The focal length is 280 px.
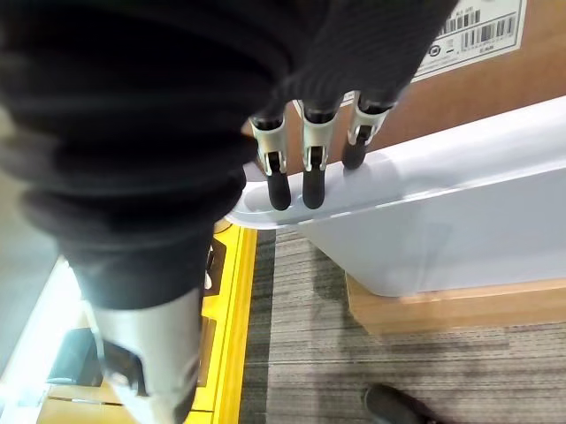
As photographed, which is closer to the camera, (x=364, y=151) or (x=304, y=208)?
(x=364, y=151)

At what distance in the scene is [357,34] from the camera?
0.225 feet

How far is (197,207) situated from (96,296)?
0.099 ft

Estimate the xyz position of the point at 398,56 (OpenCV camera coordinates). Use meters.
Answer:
(0.035, -0.046, 0.076)

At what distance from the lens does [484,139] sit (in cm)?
13.8

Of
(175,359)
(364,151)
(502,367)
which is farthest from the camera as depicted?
(502,367)

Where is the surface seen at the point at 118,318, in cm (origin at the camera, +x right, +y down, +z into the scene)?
(-3.4, 2.1, 6.4)

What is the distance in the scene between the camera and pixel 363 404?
57.3 cm

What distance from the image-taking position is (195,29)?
48 mm

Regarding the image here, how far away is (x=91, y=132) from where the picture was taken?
0.05 meters

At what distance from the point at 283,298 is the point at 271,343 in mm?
116

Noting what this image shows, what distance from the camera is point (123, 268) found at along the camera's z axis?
0.196 feet

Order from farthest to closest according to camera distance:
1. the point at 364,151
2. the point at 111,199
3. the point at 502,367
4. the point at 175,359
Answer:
the point at 502,367 > the point at 364,151 > the point at 175,359 > the point at 111,199

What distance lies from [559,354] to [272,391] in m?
0.57

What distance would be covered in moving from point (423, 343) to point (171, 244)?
0.67m

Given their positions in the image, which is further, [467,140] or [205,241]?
[467,140]

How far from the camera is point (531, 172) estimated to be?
14.6cm

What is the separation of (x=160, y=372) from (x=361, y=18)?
0.10 m

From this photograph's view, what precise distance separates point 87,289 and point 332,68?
8.3 cm

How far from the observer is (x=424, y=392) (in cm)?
54.9

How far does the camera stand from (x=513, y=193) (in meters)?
0.16

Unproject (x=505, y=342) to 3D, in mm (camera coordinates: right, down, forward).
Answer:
(454, 224, 535)
